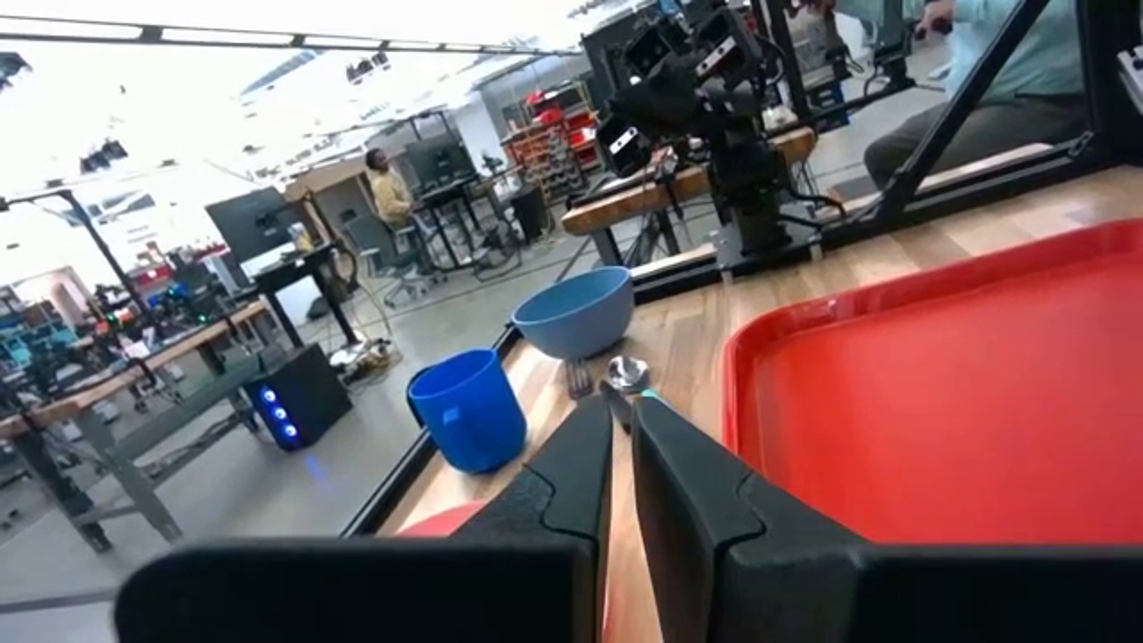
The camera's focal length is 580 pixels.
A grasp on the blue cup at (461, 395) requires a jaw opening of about 3.2 in.
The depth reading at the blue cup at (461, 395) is 19.8 in.
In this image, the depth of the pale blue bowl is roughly 25.6 in.
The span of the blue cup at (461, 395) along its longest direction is 4.6 in.
